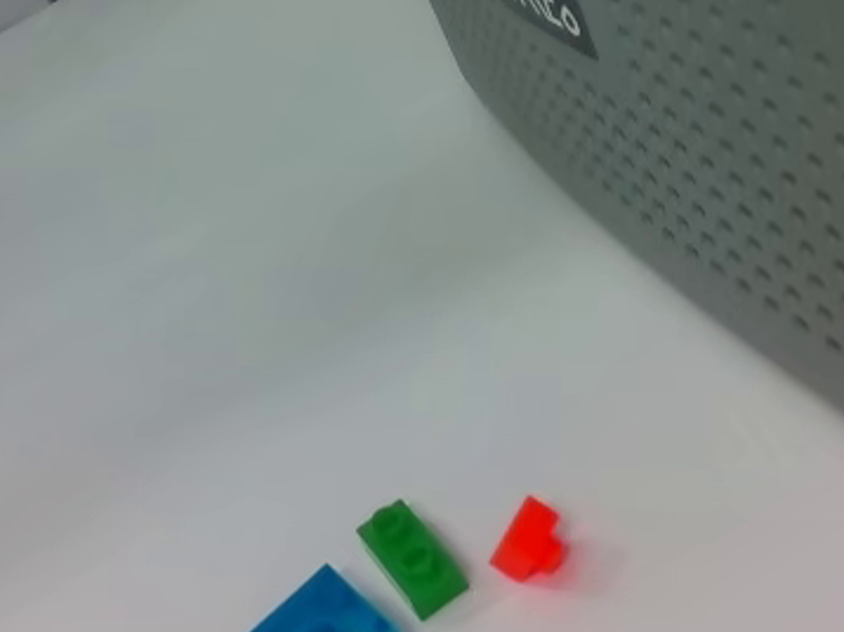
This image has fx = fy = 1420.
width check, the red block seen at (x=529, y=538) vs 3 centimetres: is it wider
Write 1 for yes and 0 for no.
0
